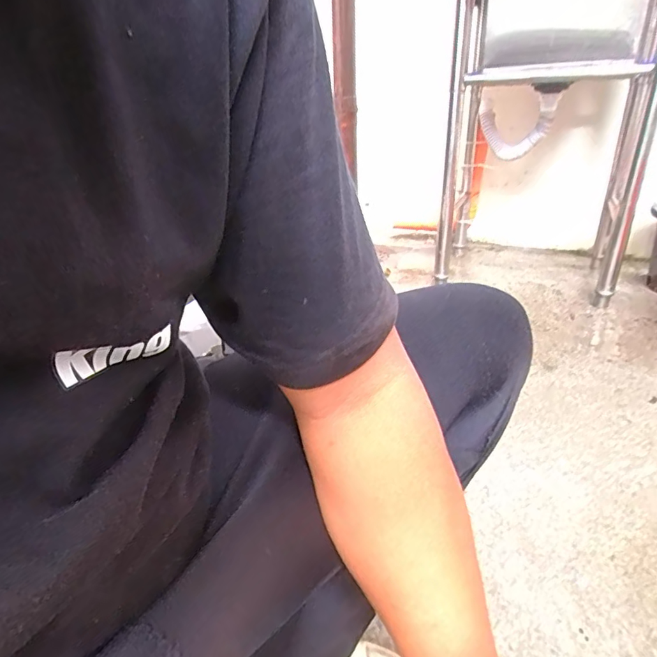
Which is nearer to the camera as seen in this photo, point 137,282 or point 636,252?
point 137,282

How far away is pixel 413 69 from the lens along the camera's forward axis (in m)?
1.32

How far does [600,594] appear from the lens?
54.2cm

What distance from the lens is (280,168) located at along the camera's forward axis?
0.22 m

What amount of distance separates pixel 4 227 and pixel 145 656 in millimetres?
177

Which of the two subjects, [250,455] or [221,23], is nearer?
[221,23]

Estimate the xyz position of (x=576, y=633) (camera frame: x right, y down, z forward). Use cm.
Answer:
(26.5, 32.5, 50.3)

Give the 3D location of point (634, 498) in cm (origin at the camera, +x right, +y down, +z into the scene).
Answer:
(43.1, 23.9, 66.3)

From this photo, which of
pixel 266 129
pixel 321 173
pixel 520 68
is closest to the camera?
pixel 266 129

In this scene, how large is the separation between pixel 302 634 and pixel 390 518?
182mm

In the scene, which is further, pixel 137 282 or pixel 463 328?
pixel 463 328

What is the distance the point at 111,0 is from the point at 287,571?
27.6cm

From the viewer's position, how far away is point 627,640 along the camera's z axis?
0.50 metres

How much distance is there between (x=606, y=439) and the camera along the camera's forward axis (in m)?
0.77

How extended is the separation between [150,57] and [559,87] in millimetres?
1375

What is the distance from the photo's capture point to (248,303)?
242mm

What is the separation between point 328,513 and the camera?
0.30 meters

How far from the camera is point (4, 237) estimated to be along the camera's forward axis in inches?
5.51

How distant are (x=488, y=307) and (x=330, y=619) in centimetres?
31.0

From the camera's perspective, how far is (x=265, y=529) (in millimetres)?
276

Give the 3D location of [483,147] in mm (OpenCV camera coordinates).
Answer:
(496, -579, 1510)

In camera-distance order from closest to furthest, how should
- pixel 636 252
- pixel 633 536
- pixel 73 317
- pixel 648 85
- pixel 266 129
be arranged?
pixel 73 317
pixel 266 129
pixel 633 536
pixel 648 85
pixel 636 252

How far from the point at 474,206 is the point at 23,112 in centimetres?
162.0
